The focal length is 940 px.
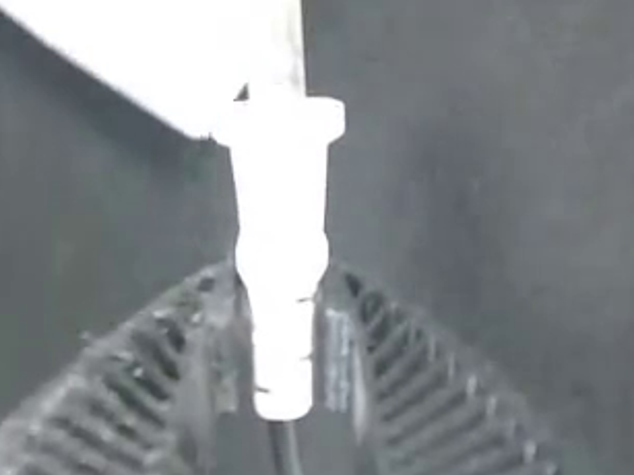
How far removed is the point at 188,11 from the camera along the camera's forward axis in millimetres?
164

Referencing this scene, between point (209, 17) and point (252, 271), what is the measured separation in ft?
0.196

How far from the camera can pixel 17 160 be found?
18.1 centimetres

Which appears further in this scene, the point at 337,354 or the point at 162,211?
the point at 162,211

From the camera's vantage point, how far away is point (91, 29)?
16.4 centimetres

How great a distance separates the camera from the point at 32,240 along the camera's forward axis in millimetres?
184

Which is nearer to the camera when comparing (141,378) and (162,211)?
(141,378)

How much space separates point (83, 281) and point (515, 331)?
0.089 metres

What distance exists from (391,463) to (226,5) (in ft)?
0.324

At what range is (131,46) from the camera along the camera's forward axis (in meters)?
0.164

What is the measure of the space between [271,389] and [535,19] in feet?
0.329

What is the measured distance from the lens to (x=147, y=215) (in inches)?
7.31

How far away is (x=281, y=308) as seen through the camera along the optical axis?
12.6 cm

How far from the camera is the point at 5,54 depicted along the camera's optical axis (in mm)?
178

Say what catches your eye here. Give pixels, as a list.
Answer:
- small white two-prong plug (277, 184)

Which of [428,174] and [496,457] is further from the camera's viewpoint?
[428,174]

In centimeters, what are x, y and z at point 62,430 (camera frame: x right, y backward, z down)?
(-2.5, -9.6, 1.9)

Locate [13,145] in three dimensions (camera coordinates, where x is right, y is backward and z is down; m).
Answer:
(-0.058, -0.181, -0.018)
